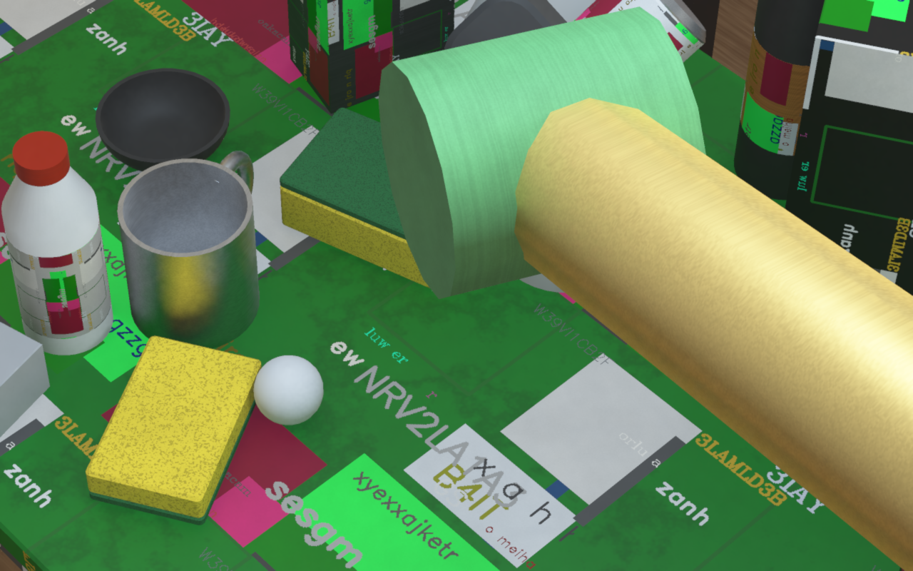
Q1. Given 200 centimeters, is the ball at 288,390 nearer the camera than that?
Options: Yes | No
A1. Yes

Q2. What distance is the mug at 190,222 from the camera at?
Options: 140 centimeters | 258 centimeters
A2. 140 centimeters

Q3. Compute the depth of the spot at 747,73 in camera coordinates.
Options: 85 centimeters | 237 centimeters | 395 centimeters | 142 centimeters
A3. 142 centimeters

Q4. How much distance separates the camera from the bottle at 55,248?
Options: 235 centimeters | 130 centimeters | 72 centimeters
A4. 130 centimeters

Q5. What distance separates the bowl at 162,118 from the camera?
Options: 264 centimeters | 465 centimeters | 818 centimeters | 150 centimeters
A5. 150 centimeters

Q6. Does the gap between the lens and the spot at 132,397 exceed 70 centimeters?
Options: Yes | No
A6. Yes

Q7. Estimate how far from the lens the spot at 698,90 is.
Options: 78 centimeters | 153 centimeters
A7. 153 centimeters

